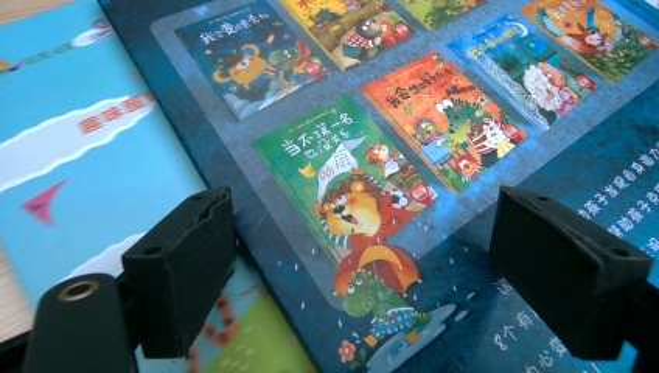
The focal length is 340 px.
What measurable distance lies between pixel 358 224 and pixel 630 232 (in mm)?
80

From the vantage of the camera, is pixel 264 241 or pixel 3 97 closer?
pixel 264 241

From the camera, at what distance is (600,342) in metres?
0.062

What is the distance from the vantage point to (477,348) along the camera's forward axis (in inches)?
3.25

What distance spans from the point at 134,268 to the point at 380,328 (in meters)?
0.064

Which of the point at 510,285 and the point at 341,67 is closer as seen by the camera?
the point at 510,285

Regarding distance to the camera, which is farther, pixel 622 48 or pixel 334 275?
pixel 622 48

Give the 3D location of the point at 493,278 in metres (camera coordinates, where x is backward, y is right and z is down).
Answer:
(-0.090, 0.044, 0.025)

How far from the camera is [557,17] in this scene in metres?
0.154

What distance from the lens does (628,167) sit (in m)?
0.109

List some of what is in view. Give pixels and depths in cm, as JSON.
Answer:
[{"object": "light blue book", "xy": [86, 148], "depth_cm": 11.4}]

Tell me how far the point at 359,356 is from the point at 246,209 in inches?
2.05

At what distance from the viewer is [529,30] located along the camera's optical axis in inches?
5.89

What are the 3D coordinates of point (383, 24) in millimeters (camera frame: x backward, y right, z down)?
(-144, 23, -70)

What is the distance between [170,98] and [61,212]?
51 mm

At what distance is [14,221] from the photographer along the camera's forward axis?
0.334 ft

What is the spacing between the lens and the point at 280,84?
0.127m

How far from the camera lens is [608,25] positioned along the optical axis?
0.506 feet
